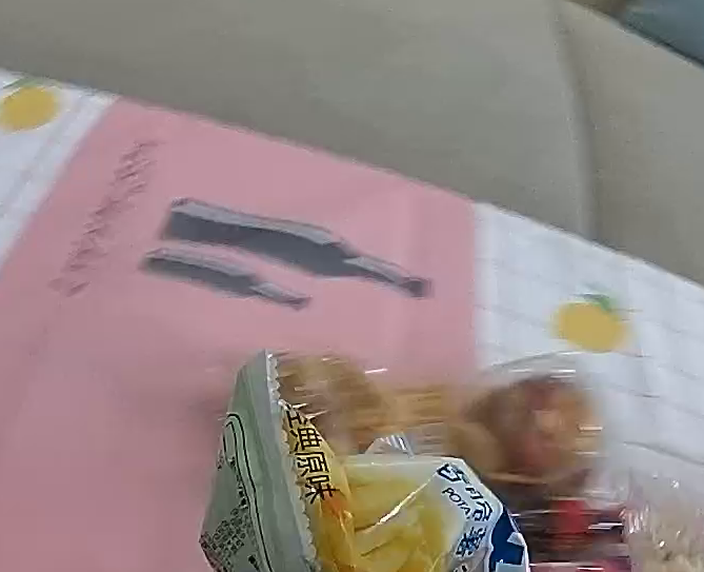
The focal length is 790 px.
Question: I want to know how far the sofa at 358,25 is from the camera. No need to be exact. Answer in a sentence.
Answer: The sofa at 358,25 sits about 77 centimetres away.

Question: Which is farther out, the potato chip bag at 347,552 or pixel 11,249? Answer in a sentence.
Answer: I'd go with pixel 11,249.

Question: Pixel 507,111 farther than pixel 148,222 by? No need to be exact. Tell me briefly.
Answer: About 26 centimetres.

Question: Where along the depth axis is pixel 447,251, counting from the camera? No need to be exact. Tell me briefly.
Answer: Around 56 centimetres.

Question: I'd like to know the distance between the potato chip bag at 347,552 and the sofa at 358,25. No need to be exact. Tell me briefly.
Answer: Approximately 71 centimetres.

